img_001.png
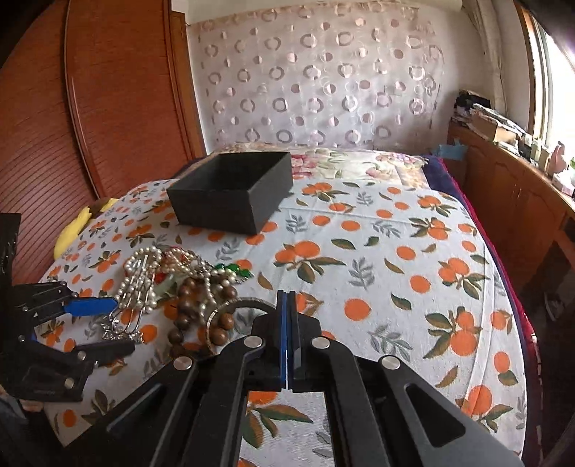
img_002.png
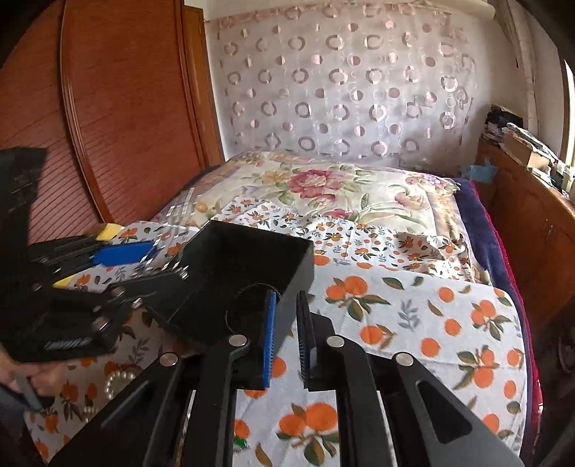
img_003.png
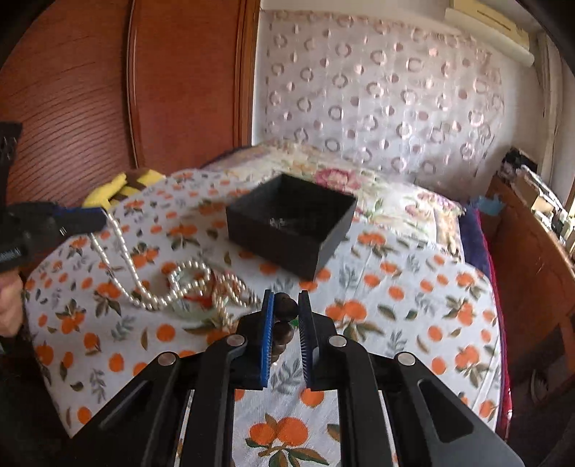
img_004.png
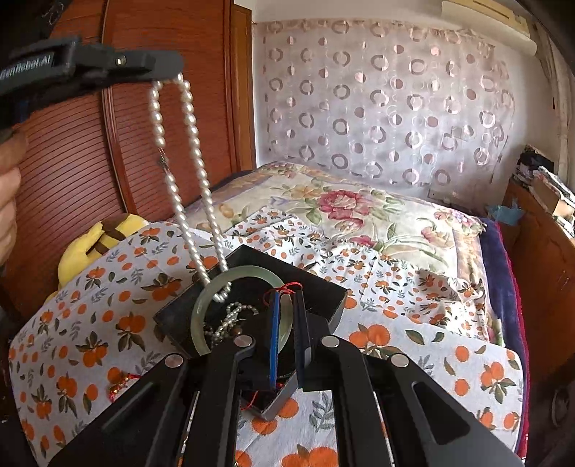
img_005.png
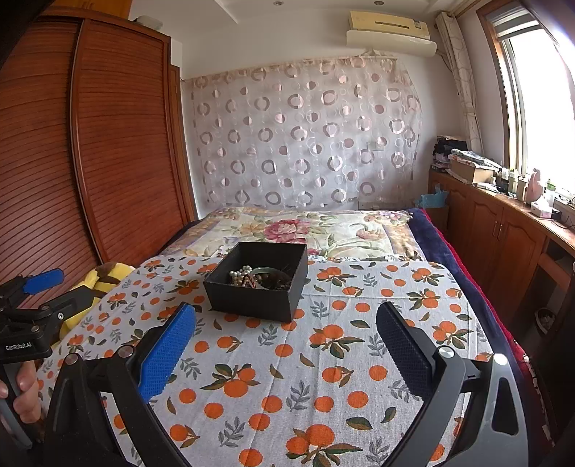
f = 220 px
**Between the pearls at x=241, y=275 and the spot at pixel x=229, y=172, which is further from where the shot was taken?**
The spot at pixel x=229, y=172 sits farther back.

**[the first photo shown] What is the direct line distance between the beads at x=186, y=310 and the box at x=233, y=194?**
Estimated: 12cm.

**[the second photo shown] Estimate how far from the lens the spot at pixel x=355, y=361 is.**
The depth is 7cm.

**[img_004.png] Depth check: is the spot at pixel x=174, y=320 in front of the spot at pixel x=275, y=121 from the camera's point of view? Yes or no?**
Yes.

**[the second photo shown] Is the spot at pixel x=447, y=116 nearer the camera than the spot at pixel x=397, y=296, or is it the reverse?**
Going with the spot at pixel x=397, y=296.

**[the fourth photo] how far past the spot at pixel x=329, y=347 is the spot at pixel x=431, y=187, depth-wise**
By about 157cm.

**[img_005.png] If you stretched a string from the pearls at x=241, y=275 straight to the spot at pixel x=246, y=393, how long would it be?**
Estimated: 20cm.

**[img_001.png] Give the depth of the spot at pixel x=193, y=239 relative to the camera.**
26cm or so.

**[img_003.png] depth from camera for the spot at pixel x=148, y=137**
It's 78cm away.

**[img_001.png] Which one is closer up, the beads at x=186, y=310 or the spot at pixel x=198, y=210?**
It looks like the beads at x=186, y=310 is nearer.

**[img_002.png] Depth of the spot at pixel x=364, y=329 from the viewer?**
Roughly 19cm.

